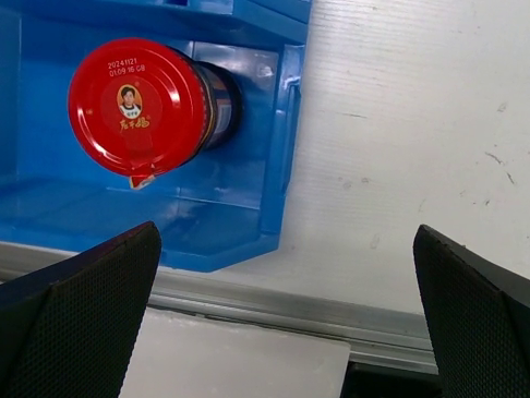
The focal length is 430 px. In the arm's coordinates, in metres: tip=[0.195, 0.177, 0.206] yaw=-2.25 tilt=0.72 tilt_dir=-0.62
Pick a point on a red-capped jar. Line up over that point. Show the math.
Red-capped jar: at (148, 107)
Where the gripper would land: (308, 167)
Offset right in the image ≈ -0.070 m
Offset up in the image ≈ 0.044 m
Image right, in the arm's axes = (cos(yaw), sin(yaw)) = (cos(-2.25), sin(-2.25)) = (-0.628, -0.778)
Image up, in the arm's axes = (-sin(yaw), cos(yaw)) = (0.778, -0.628)
Move = offset right × image right + offset up × image up = -0.070 × (-0.628, -0.778) + 0.044 × (0.778, -0.628) = (0.078, 0.027) m
Goal = tip + move = (0.195, 0.177) + (0.078, 0.027) = (0.273, 0.204) m
Distance to move = √(0.078² + 0.027²) = 0.083 m
Lined up already (within 0.02 m)? 0.083 ≥ 0.02, so no
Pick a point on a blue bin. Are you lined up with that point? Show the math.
Blue bin: at (31, 20)
Where the gripper would land: (308, 167)
Offset right in the image ≈ -0.215 m
Offset up in the image ≈ 0.112 m
Image right, in the arm's axes = (cos(yaw), sin(yaw)) = (cos(-2.25), sin(-2.25)) = (-0.628, -0.778)
Image up, in the arm's axes = (-sin(yaw), cos(yaw)) = (0.778, -0.628)
Move = offset right × image right + offset up × image up = -0.215 × (-0.628, -0.778) + 0.112 × (0.778, -0.628) = (0.222, 0.097) m
Goal = tip + move = (0.195, 0.177) + (0.222, 0.097) = (0.417, 0.274) m
Distance to move = √(0.222² + 0.097²) = 0.242 m
Lined up (within 0.02 m)? 0.242 ≥ 0.02, so no
